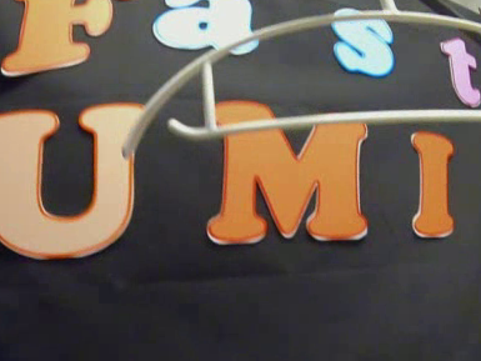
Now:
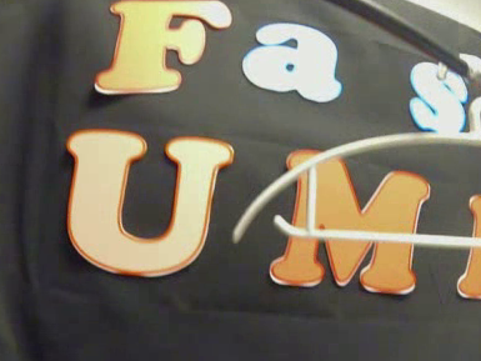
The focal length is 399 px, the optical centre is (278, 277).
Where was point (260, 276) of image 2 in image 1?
[198, 239]
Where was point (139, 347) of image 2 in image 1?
[82, 336]
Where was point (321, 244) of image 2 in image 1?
[259, 196]
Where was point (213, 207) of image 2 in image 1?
[136, 173]
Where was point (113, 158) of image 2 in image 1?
[25, 138]
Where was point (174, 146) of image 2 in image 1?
[87, 116]
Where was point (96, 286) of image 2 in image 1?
[27, 277]
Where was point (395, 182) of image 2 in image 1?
[329, 126]
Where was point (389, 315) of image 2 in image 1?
[345, 264]
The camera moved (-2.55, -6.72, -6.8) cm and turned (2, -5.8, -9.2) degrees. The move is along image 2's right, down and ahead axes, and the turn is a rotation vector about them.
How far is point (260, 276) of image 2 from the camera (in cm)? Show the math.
Match in image 1: (198, 239)
Lens distortion: too large to triangulate
Estimated depth: about 78.2 cm
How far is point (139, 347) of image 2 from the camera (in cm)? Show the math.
Match in image 1: (82, 336)
Lens distortion: too large to triangulate
Estimated depth: about 74.3 cm
